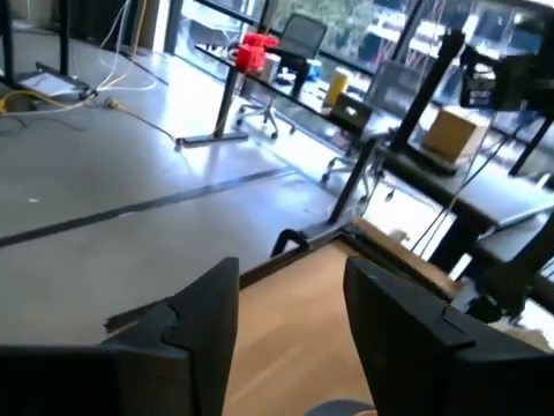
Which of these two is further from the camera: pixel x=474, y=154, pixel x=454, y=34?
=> pixel x=474, y=154
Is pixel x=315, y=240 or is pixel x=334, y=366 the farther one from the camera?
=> pixel x=315, y=240
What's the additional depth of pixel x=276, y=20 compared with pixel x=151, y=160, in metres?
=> 1.06
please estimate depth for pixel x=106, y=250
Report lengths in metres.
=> 1.87
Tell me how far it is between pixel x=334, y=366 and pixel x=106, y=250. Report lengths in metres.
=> 1.57
